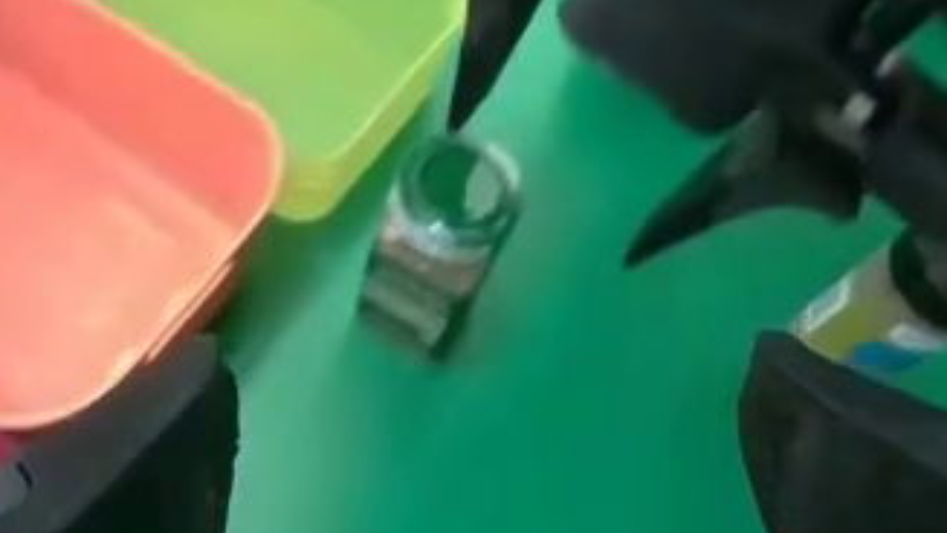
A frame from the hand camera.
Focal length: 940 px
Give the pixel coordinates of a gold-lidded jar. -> no gold-lidded jar in this image
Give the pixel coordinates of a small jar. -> column 441, row 238
